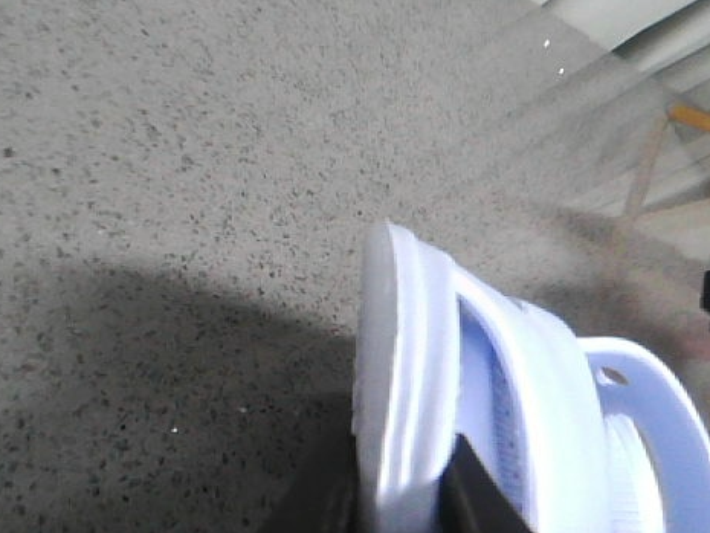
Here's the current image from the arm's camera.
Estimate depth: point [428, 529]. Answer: 10.3 cm
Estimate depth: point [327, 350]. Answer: 29.5 cm
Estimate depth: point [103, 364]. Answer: 22.5 cm
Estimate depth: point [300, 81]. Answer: 35.4 cm
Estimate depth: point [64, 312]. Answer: 22.2 cm
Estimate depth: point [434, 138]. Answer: 43.0 cm
